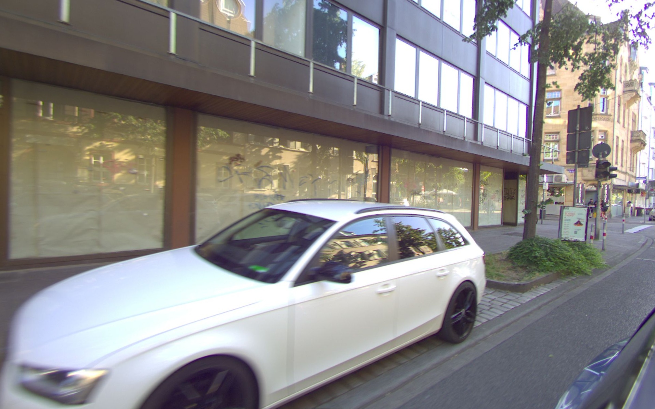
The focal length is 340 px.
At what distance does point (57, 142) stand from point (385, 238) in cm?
523

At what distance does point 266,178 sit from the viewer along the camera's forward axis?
7.78 metres

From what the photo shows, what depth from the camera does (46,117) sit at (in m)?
5.23

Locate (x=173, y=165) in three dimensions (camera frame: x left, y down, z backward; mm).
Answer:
(2838, -639, -6405)

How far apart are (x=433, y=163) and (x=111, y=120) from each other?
32.5ft

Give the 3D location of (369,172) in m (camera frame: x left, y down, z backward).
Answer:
(-1.43, -0.85, -10.53)

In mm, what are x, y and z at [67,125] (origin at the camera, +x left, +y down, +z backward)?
(4070, -1144, -5393)

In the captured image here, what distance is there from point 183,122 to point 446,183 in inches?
383

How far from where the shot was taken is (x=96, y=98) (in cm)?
563

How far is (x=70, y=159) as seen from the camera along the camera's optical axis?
5.44 meters

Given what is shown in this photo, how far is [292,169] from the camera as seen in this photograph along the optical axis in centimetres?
823

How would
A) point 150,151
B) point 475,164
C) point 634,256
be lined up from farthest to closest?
point 475,164
point 634,256
point 150,151

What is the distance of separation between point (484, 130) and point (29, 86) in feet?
48.2

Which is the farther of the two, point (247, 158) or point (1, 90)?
point (247, 158)

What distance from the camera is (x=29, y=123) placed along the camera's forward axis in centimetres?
509

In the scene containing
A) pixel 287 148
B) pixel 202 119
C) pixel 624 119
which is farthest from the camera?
pixel 624 119

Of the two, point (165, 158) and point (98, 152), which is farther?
point (165, 158)

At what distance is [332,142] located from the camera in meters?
9.04

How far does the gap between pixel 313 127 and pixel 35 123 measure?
5.17m

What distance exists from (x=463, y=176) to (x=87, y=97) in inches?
491

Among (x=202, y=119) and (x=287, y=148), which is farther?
(x=287, y=148)

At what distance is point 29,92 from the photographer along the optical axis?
16.7 feet

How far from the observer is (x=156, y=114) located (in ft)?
20.5
